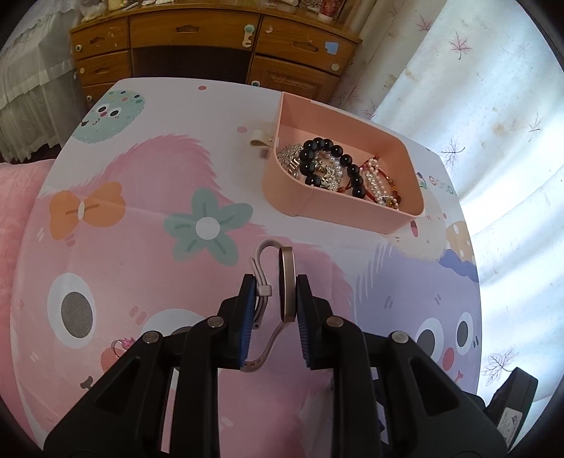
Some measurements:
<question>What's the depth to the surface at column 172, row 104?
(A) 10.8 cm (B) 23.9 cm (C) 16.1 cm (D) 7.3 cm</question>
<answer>B</answer>
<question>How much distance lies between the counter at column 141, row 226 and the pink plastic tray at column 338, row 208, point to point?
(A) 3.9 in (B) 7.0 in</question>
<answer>B</answer>
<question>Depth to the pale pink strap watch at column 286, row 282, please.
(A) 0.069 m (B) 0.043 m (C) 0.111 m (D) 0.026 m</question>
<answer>C</answer>
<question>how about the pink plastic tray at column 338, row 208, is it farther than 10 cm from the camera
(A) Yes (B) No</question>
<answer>A</answer>
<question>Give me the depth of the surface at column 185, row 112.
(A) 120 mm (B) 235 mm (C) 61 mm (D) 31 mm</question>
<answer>B</answer>
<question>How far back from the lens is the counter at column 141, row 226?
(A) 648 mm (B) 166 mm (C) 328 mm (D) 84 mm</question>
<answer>B</answer>
